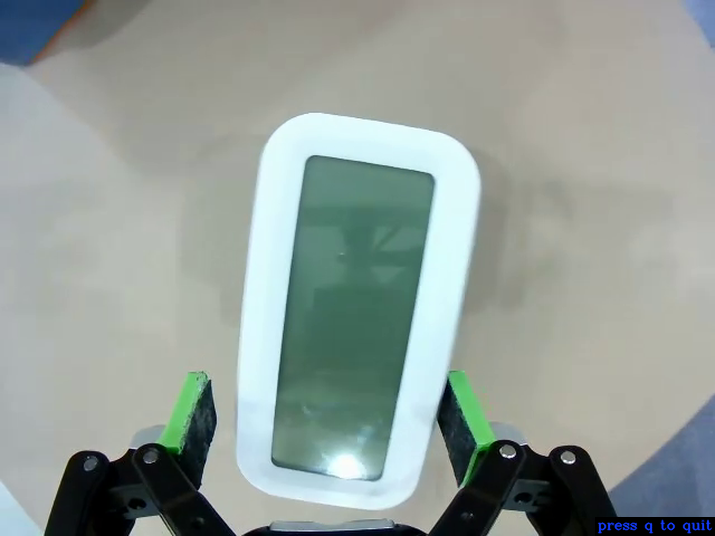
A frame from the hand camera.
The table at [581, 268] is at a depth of 0.167 metres.
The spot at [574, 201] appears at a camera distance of 0.163 metres.
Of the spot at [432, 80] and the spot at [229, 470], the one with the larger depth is the spot at [229, 470].
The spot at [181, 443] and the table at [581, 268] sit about 0.174 metres from each other.
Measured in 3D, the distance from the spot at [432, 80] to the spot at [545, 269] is 0.097 metres.
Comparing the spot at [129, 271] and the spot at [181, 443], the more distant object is the spot at [129, 271].
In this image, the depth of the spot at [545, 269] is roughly 0.168 metres.
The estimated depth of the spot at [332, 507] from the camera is 0.187 metres.
